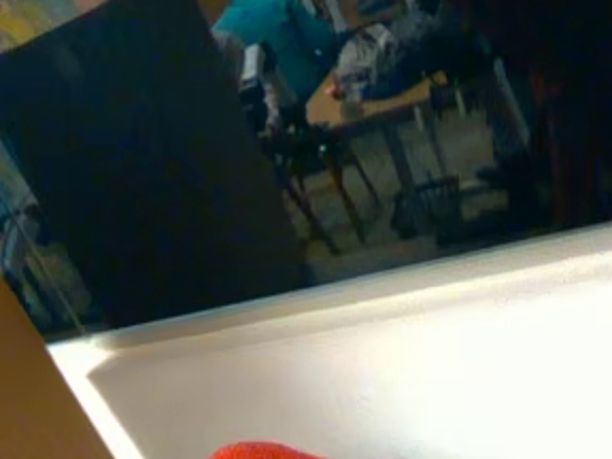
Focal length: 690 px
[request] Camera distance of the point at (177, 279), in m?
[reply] 0.923 m.
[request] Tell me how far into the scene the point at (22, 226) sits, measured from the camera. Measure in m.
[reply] 0.931 m.
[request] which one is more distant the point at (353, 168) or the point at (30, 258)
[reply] The point at (30, 258).
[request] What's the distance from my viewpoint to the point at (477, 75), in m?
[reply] 0.744 m.
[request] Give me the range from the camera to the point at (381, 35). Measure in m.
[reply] 0.747 m.
